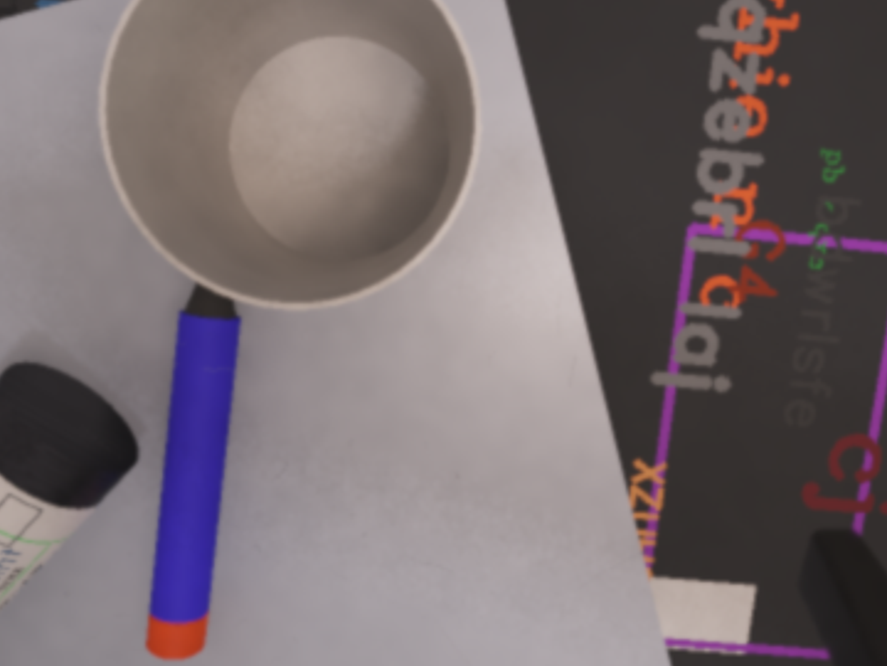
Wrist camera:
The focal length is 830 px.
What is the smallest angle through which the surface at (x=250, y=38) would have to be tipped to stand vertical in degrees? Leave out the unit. 4
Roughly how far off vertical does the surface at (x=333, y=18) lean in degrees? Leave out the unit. 5
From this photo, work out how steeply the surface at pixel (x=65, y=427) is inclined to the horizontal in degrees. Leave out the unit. 90
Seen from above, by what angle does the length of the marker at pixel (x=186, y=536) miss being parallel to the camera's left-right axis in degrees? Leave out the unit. 82
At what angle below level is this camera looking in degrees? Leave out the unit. 82
